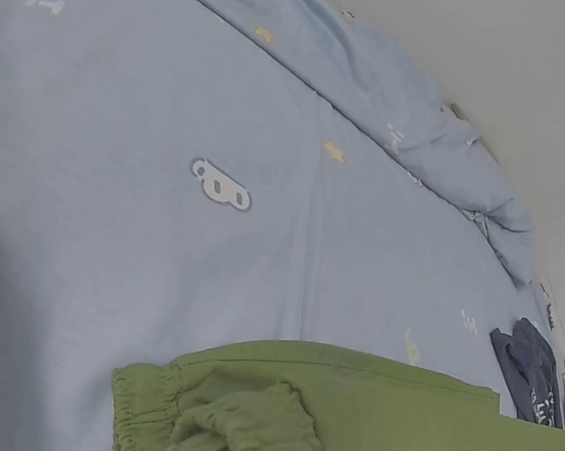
estimated 3D distance, the spot at pixel (113, 310) to the spot at pixel (162, 17): 32 centimetres
sensor-to-spot at pixel (51, 262) distance: 16 centimetres
viewer distance to the spot at pixel (447, 336): 41 centimetres
